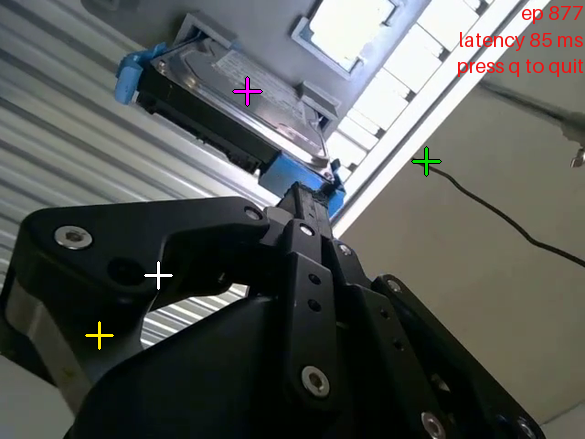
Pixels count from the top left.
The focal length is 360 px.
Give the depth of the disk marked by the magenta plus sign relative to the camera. roughly 0.190 meters
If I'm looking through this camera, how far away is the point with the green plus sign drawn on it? roughly 1.151 meters
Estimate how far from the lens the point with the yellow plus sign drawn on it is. roughly 0.068 meters
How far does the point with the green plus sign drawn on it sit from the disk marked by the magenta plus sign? roughly 1.069 meters
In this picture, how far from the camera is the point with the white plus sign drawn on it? roughly 0.074 meters
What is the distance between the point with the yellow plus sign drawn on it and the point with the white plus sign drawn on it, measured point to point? roughly 0.015 meters
